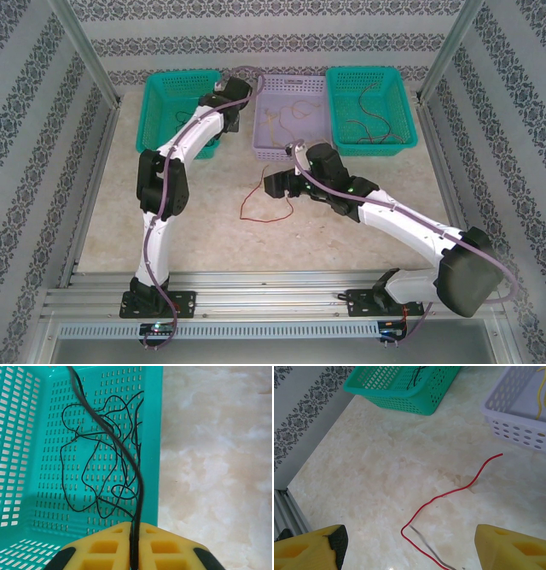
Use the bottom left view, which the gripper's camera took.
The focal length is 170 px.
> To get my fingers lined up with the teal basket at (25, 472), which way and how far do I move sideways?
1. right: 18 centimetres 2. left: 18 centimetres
2
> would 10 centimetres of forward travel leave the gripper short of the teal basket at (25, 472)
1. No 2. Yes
2
